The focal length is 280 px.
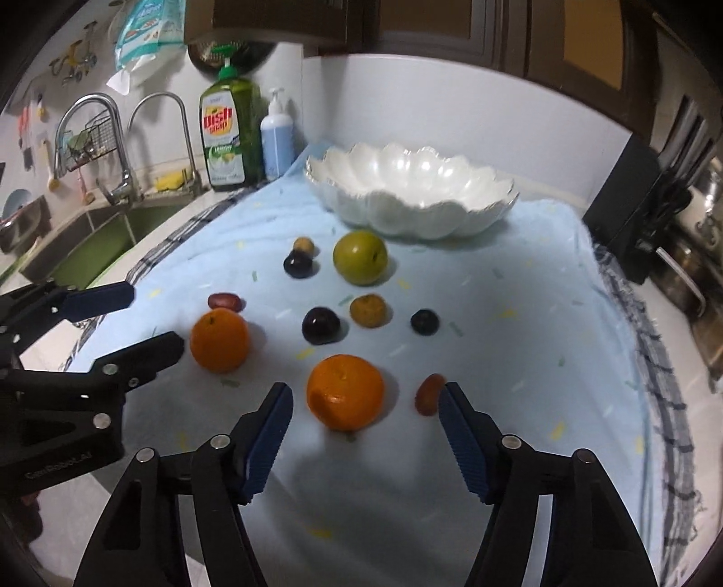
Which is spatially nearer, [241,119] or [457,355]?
[457,355]

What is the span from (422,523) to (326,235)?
29.5cm

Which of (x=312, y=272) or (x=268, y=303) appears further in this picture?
(x=312, y=272)

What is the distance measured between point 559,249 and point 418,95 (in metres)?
0.34

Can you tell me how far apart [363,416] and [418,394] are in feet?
0.14

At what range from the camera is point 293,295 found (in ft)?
0.79

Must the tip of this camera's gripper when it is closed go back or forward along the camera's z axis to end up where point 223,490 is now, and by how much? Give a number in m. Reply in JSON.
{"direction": "back", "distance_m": 0.078}

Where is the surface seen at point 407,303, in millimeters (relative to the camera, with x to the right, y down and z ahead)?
(36, -7, 238)

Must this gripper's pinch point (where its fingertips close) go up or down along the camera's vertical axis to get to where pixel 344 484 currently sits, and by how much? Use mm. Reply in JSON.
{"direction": "down", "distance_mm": 59}

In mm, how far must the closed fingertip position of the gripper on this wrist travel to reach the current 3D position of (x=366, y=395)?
18

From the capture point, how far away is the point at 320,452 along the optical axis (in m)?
0.14

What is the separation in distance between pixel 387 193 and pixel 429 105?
304mm

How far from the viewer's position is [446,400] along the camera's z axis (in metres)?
0.10

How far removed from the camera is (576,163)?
36.2 centimetres

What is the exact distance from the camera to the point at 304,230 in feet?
1.05

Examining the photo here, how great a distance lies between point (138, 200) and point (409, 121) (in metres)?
0.70

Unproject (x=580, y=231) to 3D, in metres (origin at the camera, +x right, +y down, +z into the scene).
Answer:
(0.357, -0.132, 0.348)

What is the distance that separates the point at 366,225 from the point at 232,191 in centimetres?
31.8

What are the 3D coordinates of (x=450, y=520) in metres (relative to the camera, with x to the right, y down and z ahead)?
(0.046, 0.113, 0.114)

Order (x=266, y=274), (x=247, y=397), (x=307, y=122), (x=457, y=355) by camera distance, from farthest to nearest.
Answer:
(x=307, y=122) → (x=266, y=274) → (x=457, y=355) → (x=247, y=397)

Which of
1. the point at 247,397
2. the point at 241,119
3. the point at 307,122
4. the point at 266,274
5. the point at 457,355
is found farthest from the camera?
the point at 307,122

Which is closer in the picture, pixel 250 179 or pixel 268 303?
pixel 268 303

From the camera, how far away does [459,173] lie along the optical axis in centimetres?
40.2

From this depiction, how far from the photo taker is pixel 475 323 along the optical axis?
22.2cm

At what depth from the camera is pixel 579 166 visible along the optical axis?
36.3cm

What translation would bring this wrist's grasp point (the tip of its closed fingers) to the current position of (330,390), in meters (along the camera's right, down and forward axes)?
(-0.020, 0.006, 0.015)

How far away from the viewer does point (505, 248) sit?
31.5cm
